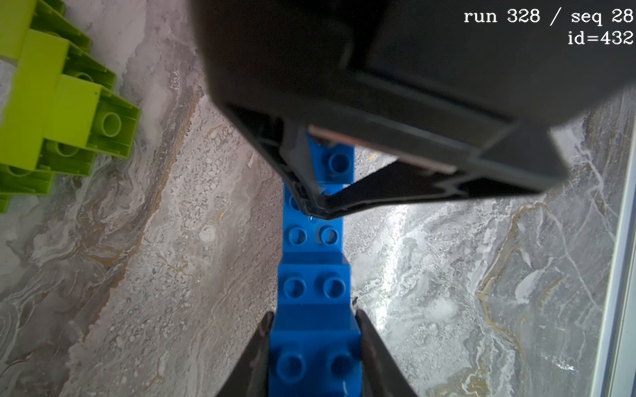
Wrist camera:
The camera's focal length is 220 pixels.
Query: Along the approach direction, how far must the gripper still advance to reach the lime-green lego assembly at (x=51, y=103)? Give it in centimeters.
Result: 5.5
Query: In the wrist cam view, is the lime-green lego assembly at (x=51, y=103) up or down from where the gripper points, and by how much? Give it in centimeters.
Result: up 7.6
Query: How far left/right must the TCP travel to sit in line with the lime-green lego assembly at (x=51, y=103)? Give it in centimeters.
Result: left 13.0
